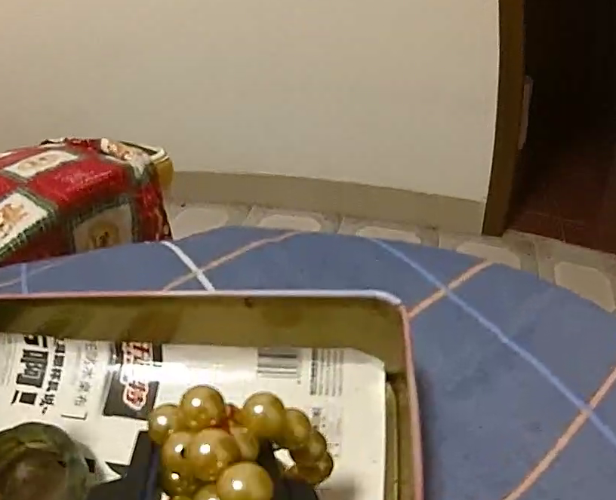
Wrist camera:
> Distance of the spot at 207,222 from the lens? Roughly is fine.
That's 5 ft.
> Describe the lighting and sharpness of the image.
Dim, warm indoor light; slightly soft
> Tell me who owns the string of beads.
I can't tell from the photo who owns the beads.
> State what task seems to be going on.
Picking up or placing a beaded bracelet
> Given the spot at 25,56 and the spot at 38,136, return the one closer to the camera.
Should be the spot at 25,56.
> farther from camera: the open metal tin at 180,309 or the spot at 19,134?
Probably the spot at 19,134.
